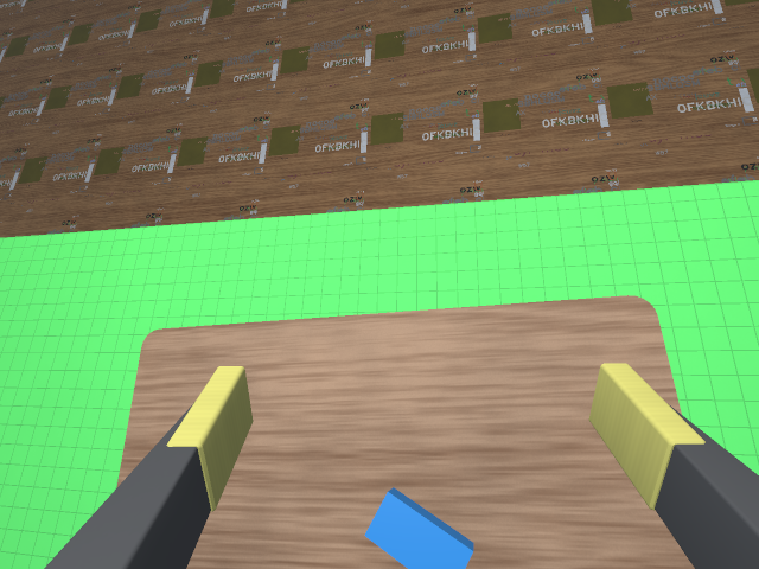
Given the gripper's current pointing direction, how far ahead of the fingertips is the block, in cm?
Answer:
4.0
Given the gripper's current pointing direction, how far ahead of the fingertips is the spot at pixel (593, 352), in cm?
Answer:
9.3
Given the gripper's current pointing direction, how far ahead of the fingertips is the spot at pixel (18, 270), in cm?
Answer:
20.7
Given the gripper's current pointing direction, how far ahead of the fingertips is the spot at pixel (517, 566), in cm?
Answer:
3.6
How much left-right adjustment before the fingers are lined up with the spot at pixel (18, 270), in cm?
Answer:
left by 29.5
